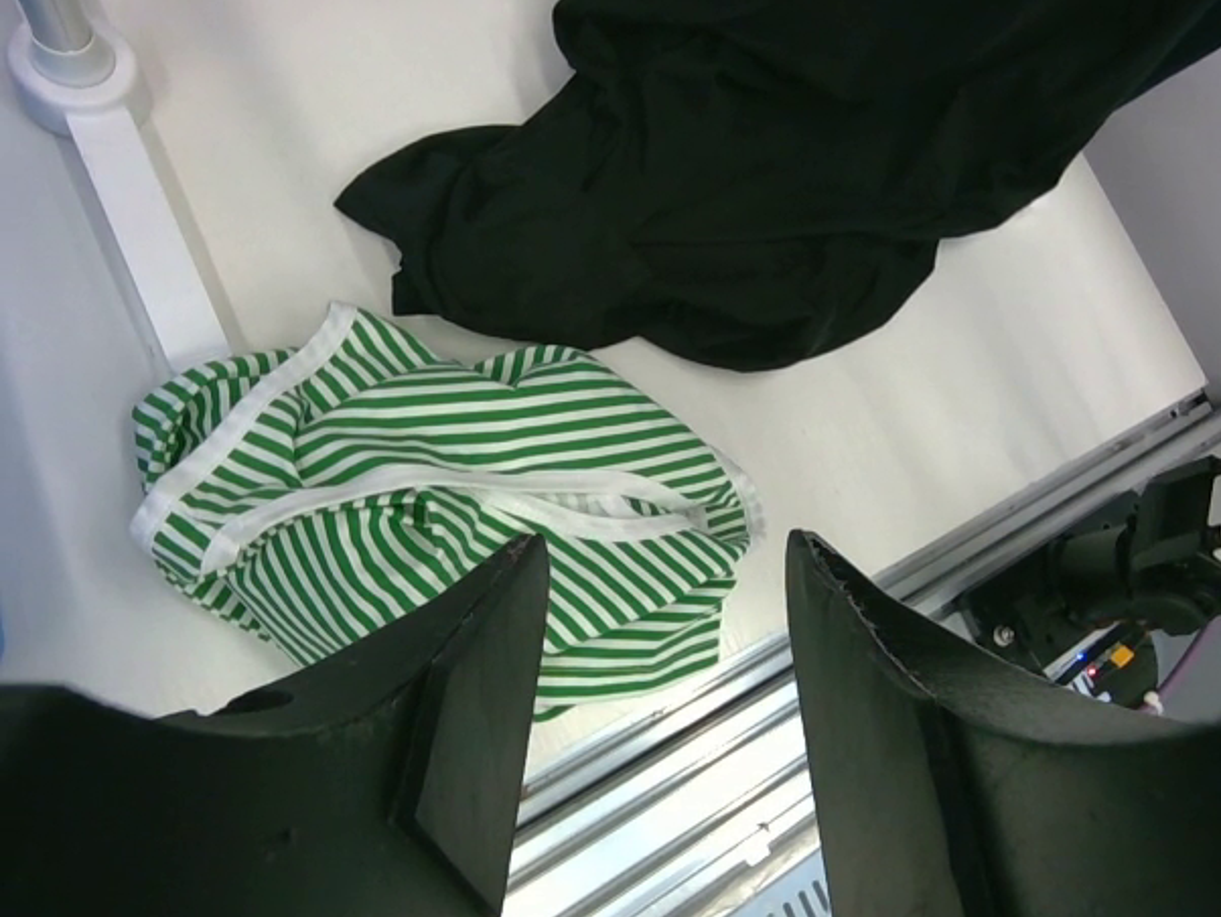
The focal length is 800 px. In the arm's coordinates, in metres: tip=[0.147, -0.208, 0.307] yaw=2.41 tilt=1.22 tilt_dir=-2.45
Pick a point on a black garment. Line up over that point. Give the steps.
Black garment: pixel (751, 167)
Where the gripper would land: (460, 655)
Offset right in the image ≈ 0.159 m
Offset up in the image ≈ 0.316 m
Image right, in the arm's axes = (cos(yaw), sin(yaw)) = (cos(2.41), sin(2.41)) = (-0.744, 0.668)
Image up, in the arm's axes = (-sin(yaw), cos(yaw)) = (-0.668, -0.744)
Move = offset right * image right + offset up * image up = 0.159 * (-0.744, 0.668) + 0.316 * (-0.668, -0.744) = (-0.329, -0.129) m
Goal = tip + move = (0.147, -0.208) + (-0.329, -0.129) = (-0.182, -0.337) m
Length of the move = sqrt((-0.329)^2 + (-0.129)^2) = 0.353 m
Lined up before the move (within 0.02 m)? 0.353 >= 0.02, so no
